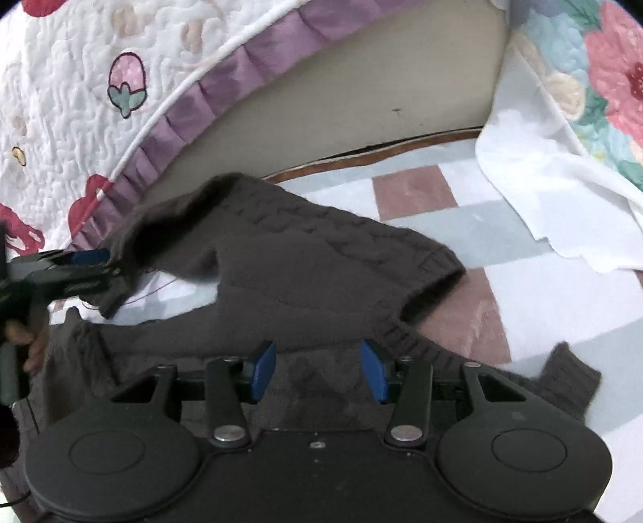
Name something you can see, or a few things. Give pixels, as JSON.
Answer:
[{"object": "floral quilt", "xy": [603, 81]}, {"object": "dark grey cable-knit sweater", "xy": [322, 258]}, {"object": "white quilt", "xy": [60, 101]}]

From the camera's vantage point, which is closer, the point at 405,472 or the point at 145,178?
the point at 405,472

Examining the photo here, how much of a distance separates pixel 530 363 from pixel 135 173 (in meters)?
0.453

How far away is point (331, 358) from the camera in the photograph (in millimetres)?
177

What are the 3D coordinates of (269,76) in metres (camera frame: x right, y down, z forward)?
(-0.043, -0.187, 0.229)

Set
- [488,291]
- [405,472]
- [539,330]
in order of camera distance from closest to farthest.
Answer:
1. [405,472]
2. [539,330]
3. [488,291]

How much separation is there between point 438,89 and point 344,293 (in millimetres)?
242

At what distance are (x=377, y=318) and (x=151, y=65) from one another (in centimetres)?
32.5

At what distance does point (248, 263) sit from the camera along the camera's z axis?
216mm

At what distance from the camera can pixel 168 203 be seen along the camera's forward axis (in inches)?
12.85

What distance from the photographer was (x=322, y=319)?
0.615ft

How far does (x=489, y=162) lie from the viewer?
236 mm

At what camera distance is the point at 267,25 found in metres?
0.189

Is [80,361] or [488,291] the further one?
[80,361]

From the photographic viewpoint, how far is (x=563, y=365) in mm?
115

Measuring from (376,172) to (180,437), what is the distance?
0.291 m

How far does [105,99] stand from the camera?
24.2cm

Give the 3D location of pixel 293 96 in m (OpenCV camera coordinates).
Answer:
(-0.024, -0.186, 0.266)
